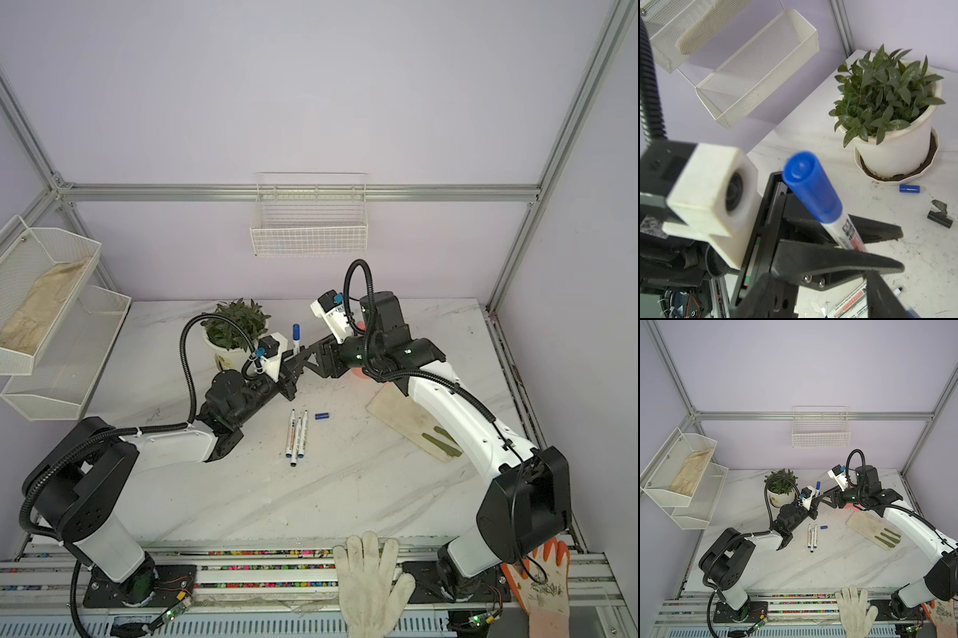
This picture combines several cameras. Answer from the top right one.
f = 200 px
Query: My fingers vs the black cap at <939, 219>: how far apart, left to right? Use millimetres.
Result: 202 mm to the right
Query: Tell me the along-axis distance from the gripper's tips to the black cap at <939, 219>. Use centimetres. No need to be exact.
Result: 18 cm
